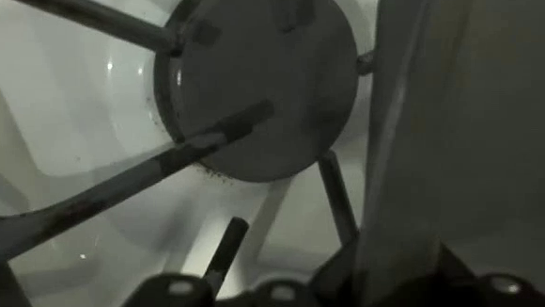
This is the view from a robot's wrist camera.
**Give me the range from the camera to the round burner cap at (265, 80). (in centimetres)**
About 26.2 cm

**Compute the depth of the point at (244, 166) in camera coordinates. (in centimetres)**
About 26.5 cm

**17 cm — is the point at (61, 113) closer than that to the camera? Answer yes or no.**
No

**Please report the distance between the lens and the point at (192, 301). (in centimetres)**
About 12.1 cm

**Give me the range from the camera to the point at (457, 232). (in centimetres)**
About 20.4 cm

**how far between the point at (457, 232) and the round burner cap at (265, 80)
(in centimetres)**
About 9.6 cm

